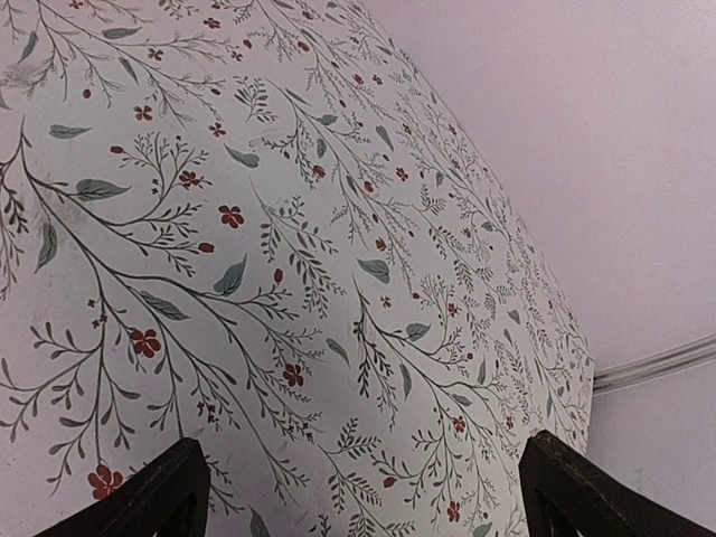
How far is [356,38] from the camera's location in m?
0.435

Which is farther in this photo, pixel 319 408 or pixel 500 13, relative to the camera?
pixel 500 13

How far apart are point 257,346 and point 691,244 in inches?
24.35

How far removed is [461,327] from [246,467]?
0.772 ft

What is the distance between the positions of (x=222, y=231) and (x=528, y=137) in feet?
1.526

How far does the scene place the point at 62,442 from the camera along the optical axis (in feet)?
0.397

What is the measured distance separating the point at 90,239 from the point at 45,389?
79mm

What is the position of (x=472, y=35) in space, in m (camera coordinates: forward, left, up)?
(0.460, -0.161, 0.329)

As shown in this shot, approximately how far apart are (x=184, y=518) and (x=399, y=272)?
0.257 metres

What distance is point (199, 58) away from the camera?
25.3 cm

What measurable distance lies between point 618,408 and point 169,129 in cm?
76.4

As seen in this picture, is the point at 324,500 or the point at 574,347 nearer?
the point at 324,500

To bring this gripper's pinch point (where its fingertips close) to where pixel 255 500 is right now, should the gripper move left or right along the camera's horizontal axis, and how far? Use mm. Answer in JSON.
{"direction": "left", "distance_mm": 57}

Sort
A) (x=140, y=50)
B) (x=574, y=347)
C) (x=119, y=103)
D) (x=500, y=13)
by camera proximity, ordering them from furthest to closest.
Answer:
1. (x=574, y=347)
2. (x=500, y=13)
3. (x=140, y=50)
4. (x=119, y=103)

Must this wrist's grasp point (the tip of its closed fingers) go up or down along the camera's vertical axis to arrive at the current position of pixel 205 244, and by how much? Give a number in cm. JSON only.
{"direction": "up", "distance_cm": 6.5}

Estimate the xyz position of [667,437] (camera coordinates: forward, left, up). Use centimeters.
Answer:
(42.3, -48.7, -27.3)

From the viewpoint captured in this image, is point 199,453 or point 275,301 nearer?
point 199,453

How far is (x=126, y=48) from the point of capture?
0.687 feet

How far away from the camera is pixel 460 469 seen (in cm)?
27.8

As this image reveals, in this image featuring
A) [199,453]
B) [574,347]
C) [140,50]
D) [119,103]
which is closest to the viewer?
[199,453]

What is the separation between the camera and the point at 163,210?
19.8cm

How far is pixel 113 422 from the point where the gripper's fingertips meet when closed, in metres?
0.127

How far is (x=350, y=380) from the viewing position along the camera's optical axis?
0.242 meters

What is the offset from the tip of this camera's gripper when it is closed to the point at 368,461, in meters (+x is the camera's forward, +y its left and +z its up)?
(0.133, -0.004, -0.075)

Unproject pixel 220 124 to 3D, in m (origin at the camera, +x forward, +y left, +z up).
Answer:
(0.246, 0.099, 0.100)

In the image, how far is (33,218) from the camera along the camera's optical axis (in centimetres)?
14.3

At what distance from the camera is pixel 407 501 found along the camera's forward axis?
233 mm
